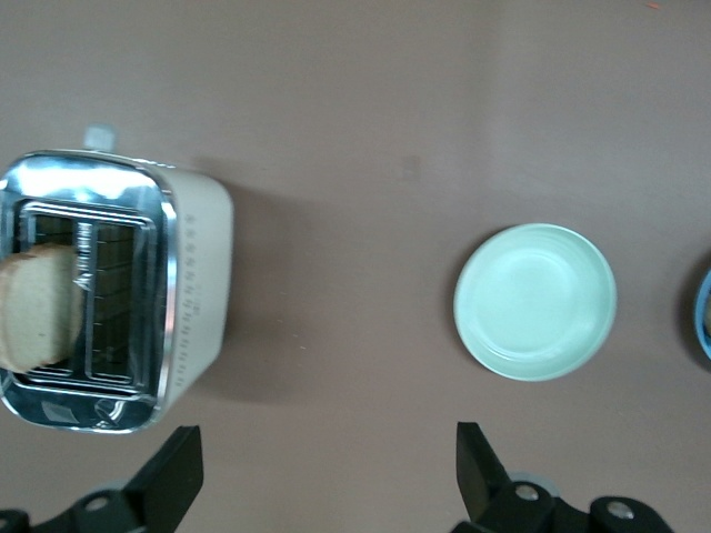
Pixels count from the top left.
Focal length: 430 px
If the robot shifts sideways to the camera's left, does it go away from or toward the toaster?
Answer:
toward
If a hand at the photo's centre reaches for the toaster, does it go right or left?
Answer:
left
